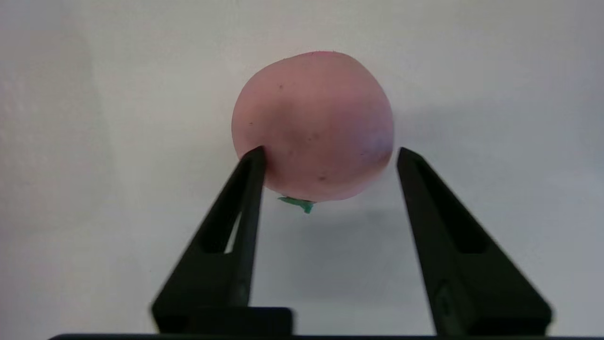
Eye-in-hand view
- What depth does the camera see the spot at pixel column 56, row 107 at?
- 144 mm.
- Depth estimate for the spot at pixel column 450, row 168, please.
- 175 mm.
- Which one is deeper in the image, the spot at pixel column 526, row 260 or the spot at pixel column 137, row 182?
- The spot at pixel column 526, row 260.
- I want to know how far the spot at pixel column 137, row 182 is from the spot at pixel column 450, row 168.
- 177 mm.
